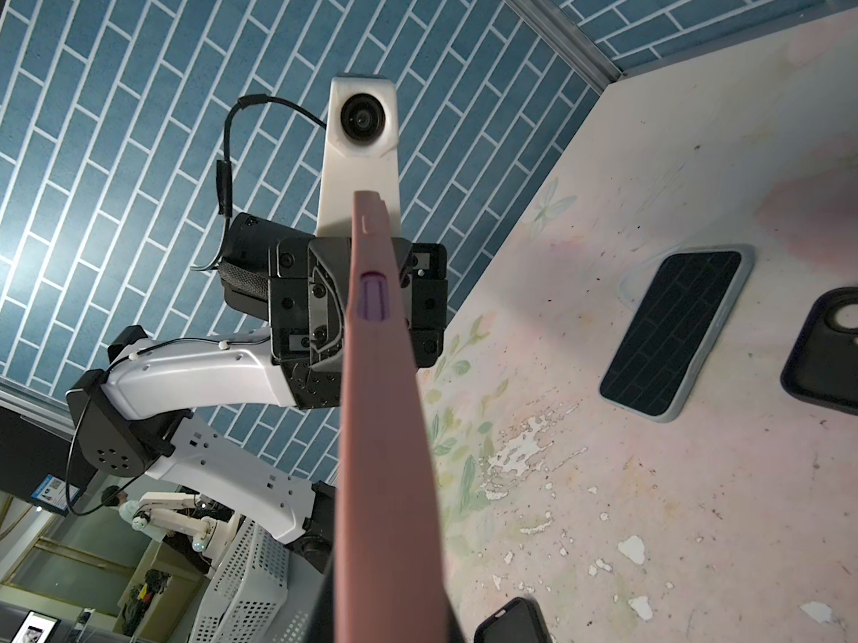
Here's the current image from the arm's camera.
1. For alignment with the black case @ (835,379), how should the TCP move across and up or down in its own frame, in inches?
Right 11.3 inches; down 2.0 inches
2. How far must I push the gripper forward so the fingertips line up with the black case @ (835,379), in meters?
0.138 meters
